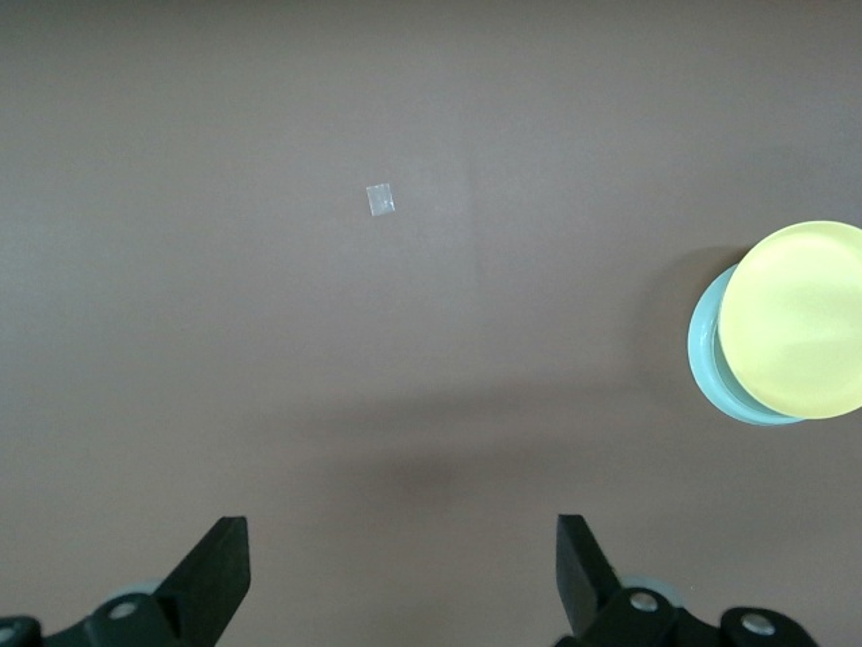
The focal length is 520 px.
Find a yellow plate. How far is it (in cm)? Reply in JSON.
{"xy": [791, 306], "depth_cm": 47.3}
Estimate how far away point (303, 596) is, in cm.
57.4
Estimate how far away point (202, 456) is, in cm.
56.4
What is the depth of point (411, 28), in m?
0.52
